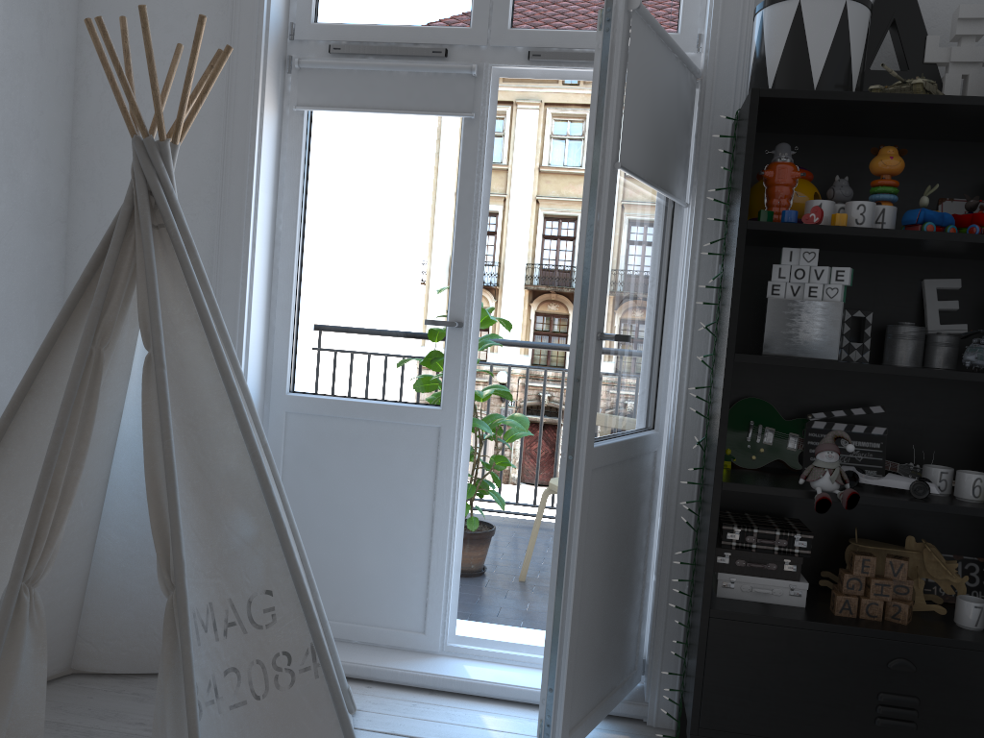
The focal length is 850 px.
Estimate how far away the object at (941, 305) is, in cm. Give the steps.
Edges: (944, 278), (944, 332)
Real size ~ 13.7 cm
Apparent size = 332 - 278 = 54 px
Depth = focal length * real size / apparent size = 850 * 13.7 / 54 = 215.6 cm
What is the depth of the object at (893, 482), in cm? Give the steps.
Edges: (843, 469), (931, 488)
Real size ~ 21.7 cm
Apparent size = sqrt((931 - 843)**2 + (488 - 469)**2) = 90 px
Depth = focal length * real size / apparent size = 850 * 21.7 / 90 = 204.9 cm
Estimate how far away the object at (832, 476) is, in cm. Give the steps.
Edges: (828, 433), (827, 511)
Real size ~ 17.9 cm
Apparent size = sqrt((828 - 827)**2 + (511 - 433)**2) = 78 px
Depth = focal length * real size / apparent size = 850 * 17.9 / 78 = 195.1 cm
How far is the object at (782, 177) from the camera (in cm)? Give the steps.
Edges: (790, 145), (769, 210)
Real size ~ 16.4 cm
Apparent size = sqrt((790 - 769)**2 + (210 - 145)**2) = 68 px
Depth = focal length * real size / apparent size = 850 * 16.4 / 68 = 205.0 cm
